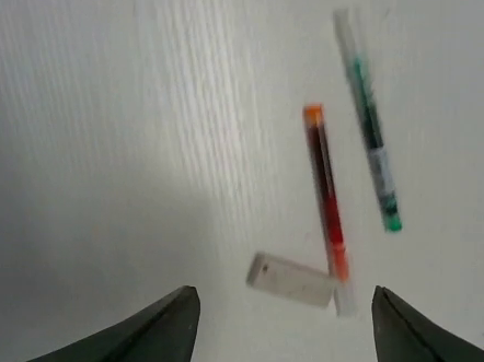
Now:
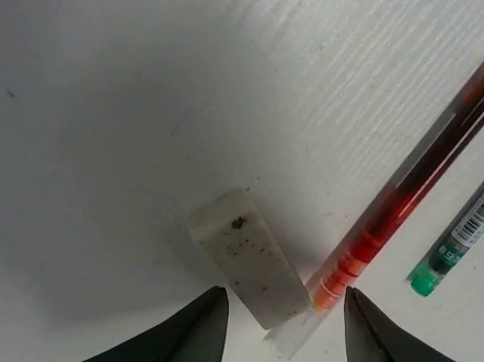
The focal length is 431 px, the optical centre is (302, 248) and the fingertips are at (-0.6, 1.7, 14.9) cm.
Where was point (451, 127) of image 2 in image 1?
[319, 162]
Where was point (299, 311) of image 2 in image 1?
[333, 287]
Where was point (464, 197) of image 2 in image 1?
[366, 174]
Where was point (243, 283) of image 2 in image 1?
[292, 291]
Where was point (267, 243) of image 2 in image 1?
[284, 267]
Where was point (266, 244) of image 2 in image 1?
[284, 268]
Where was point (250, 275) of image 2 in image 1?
[291, 286]
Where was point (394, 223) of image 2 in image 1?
[336, 215]
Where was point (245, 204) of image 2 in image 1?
[263, 260]
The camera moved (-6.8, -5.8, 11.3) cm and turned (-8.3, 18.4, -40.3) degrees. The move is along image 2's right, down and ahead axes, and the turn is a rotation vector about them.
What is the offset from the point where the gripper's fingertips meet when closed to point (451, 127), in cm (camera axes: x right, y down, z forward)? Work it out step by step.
In image 1: (319, 162)
Lens distortion: small
With the camera's turn undone = (319, 162) rotated by (8.3, -18.4, 40.3) degrees = (265, 83)
Parallax in x = 265 - 451 = -186 px
Pixels from centre = 265 - 302 = -37 px
Depth = (focal length * move right - pixels from centre * move ahead) / parallax = (431 * (-6.8) - (-37) * 11.3) / (-186) = (-2930.8 - (-418.1)) / (-186) = -2512.7 / (-186) = 13.5 cm
Right of the camera = (x - centre x) * depth / focal length = (451 - 302) * 13.5 / 431 = 4.7 cm
Down from the camera = (y - centre y) * depth / focal length = (127 - 248) * 13.5 / 431 = -3.8 cm
Offset = (right, down, depth) - fingertips = (4.7, -3.8, 13.5) - (-0.6, 1.7, 14.9) = (5.3, -5.5, -1.4) cm
If I closed now, would that point be between the fingertips? no
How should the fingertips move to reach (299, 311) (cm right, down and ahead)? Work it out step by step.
In image 1: (333, 287)
Lens distortion: small
With the camera's turn undone = (333, 287) rotated by (8.3, -18.4, 40.3) degrees = (191, 192)
Parallax in y = 192 - 311 = -119 px
Pixels from centre = 192 - 248 = -56 px
Depth = (focal length * move down - pixels from centre * move ahead) / parallax = (431 * (-5.8) - (-56) * 11.3) / (-119) = (-2499.8 - (-632.8)) / (-119) = -1867 / (-119) = 15.7 cm
Right of the camera = (x - centre x) * depth / focal length = (299 - 302) * 15.7 / 431 = -0.1 cm
Down from the camera = (y - centre y) * depth / focal length = (311 - 248) * 15.7 / 431 = 2.3 cm
Offset = (right, down, depth) - fingertips = (-0.1, 2.3, 15.7) - (-0.6, 1.7, 14.9) = (0.5, 0.6, 0.8) cm
If I closed now, would that point be between the fingertips? yes
